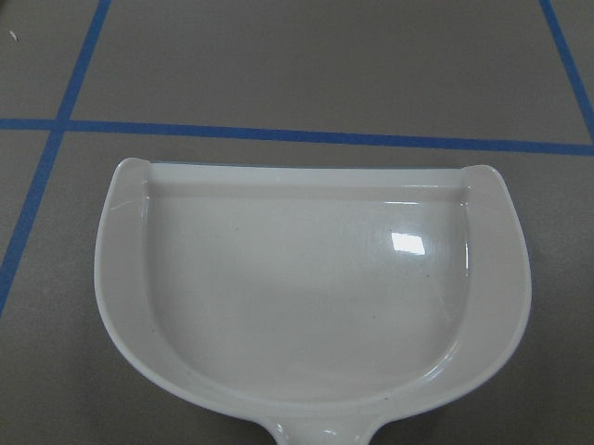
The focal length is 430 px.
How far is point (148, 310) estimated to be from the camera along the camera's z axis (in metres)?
0.24

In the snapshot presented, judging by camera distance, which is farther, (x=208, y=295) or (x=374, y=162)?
(x=374, y=162)

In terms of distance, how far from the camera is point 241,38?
357 mm

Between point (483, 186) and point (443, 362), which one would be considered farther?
point (483, 186)

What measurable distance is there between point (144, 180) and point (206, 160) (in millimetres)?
45

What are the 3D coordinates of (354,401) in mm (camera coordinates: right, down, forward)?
(29, 92, 224)

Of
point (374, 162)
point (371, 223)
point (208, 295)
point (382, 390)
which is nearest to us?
point (382, 390)

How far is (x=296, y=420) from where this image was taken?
0.642ft

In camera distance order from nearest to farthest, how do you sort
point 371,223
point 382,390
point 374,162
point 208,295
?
point 382,390 → point 208,295 → point 371,223 → point 374,162

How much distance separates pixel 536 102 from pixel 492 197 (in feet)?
0.38

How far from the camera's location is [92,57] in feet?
1.12

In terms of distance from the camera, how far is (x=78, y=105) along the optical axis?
0.32 m

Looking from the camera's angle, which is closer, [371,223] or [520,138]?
[371,223]

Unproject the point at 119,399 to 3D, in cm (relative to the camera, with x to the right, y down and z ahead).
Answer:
(-9.5, 9.3, 22.9)

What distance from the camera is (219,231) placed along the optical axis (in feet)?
0.89

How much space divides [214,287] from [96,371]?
77mm

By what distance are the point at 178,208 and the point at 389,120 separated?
0.17 metres

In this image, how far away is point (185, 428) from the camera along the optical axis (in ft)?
0.73

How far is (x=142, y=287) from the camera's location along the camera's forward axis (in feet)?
0.81

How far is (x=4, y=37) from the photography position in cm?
34.9

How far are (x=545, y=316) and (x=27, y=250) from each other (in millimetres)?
318

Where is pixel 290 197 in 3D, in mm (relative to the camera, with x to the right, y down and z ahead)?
(-5, -18, 280)

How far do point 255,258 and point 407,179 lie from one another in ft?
0.38
